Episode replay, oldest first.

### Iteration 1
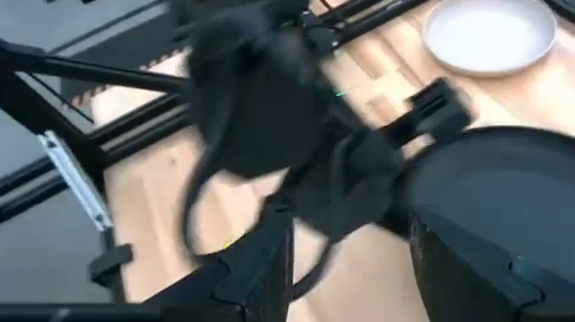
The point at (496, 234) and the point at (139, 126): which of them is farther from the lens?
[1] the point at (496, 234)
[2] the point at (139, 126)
2
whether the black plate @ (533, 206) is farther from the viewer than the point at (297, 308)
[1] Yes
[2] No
2

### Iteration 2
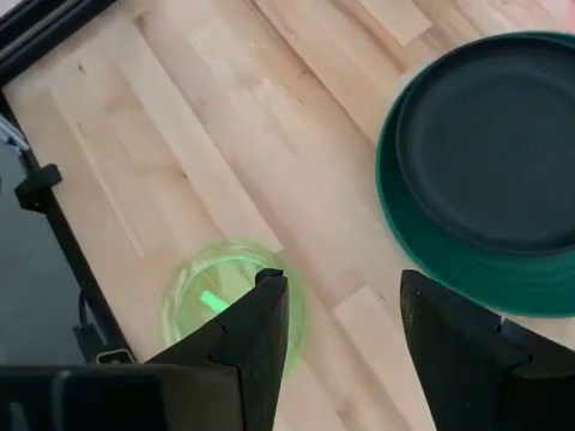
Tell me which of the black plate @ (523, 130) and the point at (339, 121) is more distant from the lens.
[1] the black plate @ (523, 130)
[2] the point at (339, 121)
2
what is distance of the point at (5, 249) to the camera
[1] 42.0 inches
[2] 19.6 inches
2
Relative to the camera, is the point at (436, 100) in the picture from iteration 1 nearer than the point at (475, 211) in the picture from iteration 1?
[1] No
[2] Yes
2
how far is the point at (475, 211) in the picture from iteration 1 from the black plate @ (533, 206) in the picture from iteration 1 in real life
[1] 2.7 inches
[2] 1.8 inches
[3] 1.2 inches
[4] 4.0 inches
2
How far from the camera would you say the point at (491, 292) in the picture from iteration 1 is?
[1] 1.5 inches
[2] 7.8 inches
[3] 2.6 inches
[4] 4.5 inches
3
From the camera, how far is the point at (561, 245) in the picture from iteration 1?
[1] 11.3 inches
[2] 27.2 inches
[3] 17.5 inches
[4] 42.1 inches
1
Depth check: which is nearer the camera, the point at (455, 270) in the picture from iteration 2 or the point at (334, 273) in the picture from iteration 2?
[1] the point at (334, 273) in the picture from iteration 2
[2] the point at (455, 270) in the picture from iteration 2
2
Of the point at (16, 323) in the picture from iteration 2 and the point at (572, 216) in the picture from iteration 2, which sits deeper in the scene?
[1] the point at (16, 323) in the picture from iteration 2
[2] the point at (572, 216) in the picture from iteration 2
1
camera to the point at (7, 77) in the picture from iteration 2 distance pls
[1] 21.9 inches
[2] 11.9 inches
1
